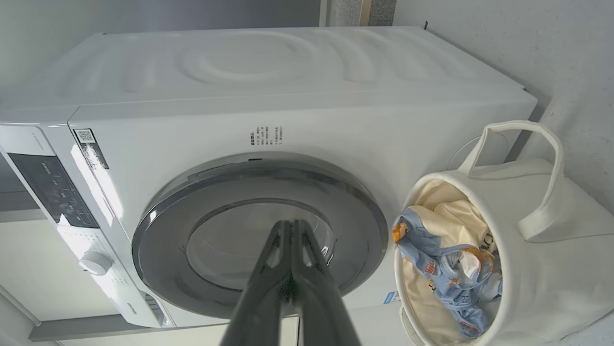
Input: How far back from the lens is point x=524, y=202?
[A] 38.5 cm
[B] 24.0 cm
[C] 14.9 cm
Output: [A] 38.5 cm
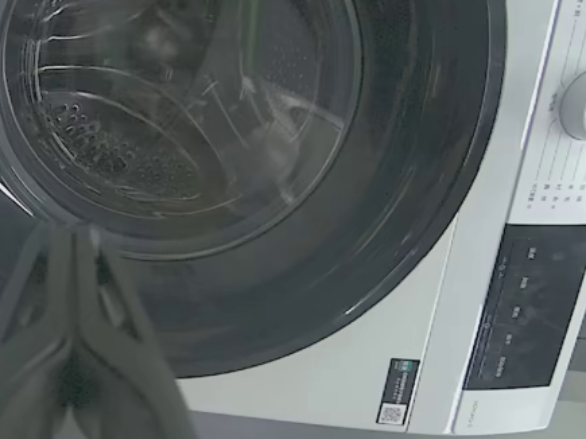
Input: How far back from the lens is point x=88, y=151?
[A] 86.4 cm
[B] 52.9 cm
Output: [B] 52.9 cm
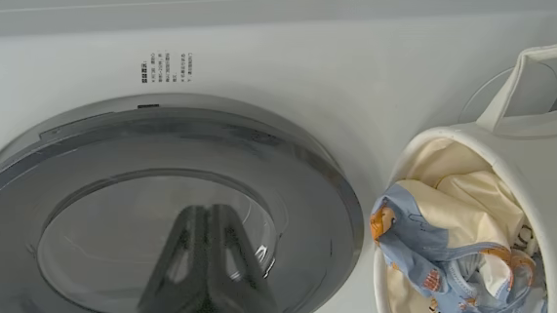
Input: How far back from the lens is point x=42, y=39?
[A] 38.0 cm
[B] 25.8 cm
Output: [A] 38.0 cm
